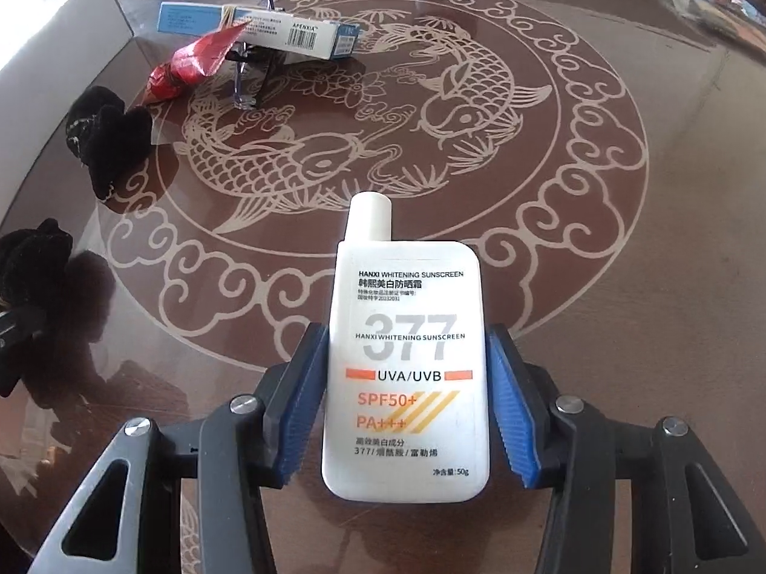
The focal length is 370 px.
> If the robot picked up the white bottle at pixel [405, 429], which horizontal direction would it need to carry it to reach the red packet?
left
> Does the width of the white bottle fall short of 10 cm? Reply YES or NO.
YES
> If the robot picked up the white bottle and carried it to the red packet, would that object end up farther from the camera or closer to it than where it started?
farther
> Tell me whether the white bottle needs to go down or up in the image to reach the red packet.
up
